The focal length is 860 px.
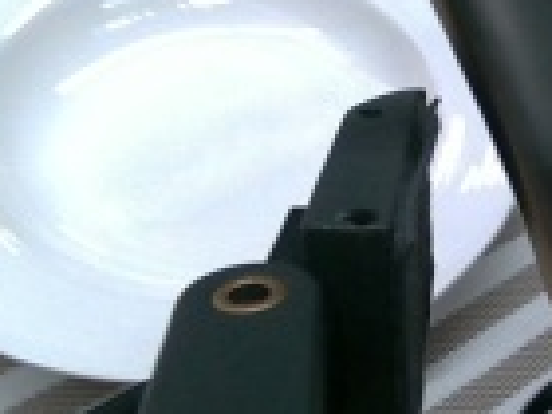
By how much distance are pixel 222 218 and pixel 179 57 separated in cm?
7.7

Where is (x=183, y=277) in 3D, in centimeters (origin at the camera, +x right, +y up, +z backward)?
(-2.7, -2.2, -28.0)

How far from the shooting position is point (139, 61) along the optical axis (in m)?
0.337

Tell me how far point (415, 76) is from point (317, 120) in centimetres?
3.9

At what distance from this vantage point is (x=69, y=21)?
13.08 inches

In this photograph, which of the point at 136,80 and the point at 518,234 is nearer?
the point at 518,234

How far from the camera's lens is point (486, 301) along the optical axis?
0.905ft

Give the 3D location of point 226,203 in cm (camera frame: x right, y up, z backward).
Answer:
(-1.5, 0.1, -29.8)

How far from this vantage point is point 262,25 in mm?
344

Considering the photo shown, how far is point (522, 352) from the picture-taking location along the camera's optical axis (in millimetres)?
264

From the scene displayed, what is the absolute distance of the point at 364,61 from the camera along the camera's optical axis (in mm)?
330

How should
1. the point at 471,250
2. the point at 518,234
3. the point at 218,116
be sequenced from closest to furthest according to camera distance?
the point at 471,250
the point at 518,234
the point at 218,116

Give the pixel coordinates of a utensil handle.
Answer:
(526, 76)

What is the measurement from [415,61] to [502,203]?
80 mm

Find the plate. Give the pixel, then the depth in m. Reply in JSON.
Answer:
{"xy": [132, 100], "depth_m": 0.326}

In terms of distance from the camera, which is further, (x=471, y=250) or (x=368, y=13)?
(x=368, y=13)

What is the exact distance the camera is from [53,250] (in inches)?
10.99

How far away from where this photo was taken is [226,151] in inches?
12.24

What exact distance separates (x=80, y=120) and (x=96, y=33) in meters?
0.037
